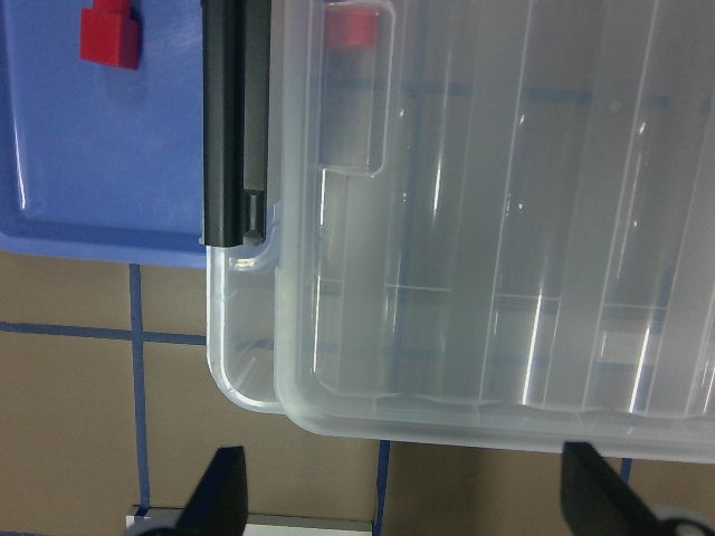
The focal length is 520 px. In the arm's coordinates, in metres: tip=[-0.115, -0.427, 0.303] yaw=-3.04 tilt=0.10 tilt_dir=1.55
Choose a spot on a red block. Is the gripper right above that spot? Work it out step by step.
Red block: at (107, 32)
Spot straight below the gripper: (380, 260)
Error right in the image: about -0.206 m
Error up in the image: about 0.189 m
Image right, in the arm's axes = (cos(yaw), sin(yaw)) = (cos(-3.04), sin(-3.04)) = (-0.995, -0.101)
Image up, in the arm's axes = (-sin(yaw), cos(yaw)) = (0.101, -0.995)
Move = error right * image right + error up * image up = -0.206 * (-0.995, -0.101) + 0.189 * (0.101, -0.995) = (0.224, -0.167) m
Goal = tip + move = (-0.115, -0.427) + (0.224, -0.167) = (0.109, -0.594) m
Distance to move = sqrt(0.224^2 + (-0.167)^2) = 0.279 m
Lined up (within 0.02 m)? 0.279 >= 0.02, so no
